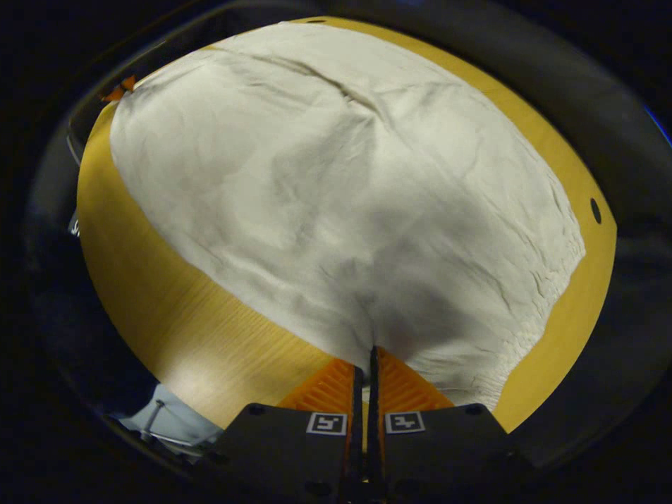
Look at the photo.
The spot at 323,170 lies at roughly 14.0 cm from the camera.
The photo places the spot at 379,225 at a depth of 13.8 cm.
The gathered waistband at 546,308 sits 14.4 cm from the camera.
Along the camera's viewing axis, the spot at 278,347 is 14.0 cm out.
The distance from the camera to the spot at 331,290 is 13.1 cm.
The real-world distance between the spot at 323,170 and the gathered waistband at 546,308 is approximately 25.0 cm.
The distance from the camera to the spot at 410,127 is 14.9 cm.
